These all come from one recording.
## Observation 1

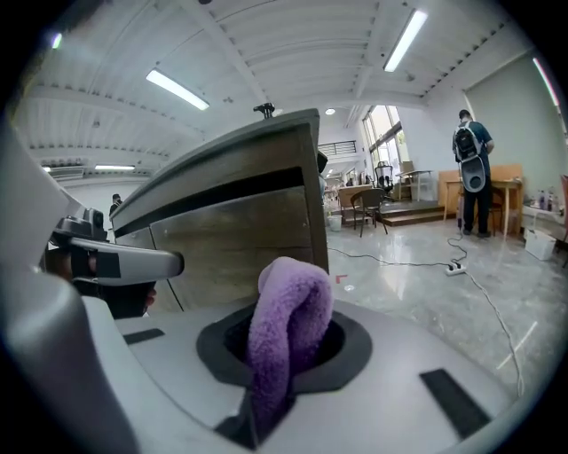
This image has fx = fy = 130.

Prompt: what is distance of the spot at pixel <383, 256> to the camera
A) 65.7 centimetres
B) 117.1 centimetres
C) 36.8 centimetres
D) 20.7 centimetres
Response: B

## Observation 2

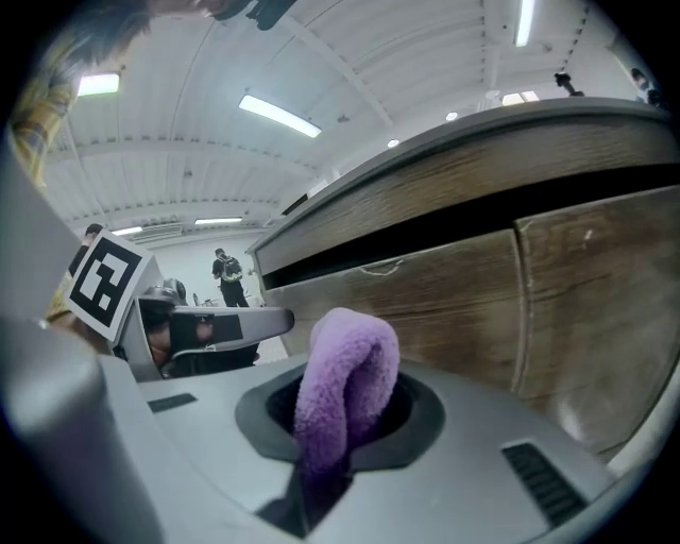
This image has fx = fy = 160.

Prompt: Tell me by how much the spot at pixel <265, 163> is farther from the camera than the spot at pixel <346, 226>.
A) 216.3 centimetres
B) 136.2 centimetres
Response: A

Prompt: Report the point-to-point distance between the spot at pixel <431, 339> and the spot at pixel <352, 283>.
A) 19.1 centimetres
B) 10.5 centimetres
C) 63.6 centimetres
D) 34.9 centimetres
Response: B

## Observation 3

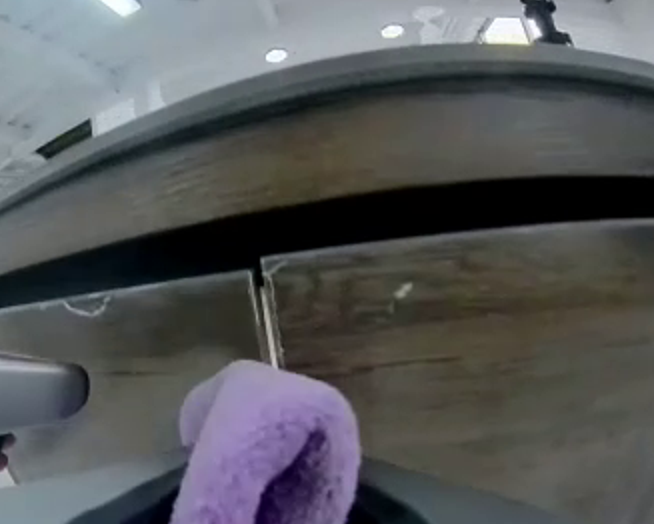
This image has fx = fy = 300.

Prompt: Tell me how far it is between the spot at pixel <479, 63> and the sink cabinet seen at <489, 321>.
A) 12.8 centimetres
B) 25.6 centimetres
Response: A

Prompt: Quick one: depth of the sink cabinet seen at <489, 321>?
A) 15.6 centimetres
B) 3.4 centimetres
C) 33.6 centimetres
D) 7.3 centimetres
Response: A

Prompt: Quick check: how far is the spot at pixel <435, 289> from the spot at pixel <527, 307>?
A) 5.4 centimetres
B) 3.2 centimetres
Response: A

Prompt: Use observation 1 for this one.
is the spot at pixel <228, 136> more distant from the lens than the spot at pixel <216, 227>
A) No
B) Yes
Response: A

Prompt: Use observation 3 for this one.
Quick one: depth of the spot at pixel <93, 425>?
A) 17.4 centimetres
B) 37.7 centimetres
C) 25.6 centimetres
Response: A

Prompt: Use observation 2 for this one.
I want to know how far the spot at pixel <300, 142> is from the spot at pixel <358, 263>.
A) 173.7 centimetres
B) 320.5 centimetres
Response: B

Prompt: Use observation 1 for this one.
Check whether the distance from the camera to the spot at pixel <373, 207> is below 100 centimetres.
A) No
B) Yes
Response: A

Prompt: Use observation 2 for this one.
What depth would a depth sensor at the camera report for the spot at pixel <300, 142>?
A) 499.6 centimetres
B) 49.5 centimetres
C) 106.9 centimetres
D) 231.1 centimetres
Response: D

